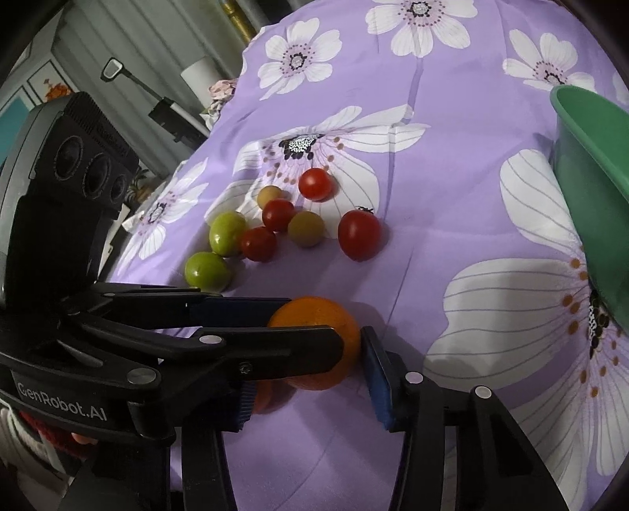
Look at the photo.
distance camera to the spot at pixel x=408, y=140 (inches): 6.3
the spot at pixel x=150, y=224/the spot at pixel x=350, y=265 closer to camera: spot at pixel x=350, y=265
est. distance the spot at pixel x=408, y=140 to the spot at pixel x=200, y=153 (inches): 17.2
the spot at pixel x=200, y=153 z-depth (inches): 16.9
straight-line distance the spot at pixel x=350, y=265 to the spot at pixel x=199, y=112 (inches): 60.8
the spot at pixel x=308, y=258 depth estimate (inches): 6.8
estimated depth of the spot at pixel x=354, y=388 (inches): 4.4
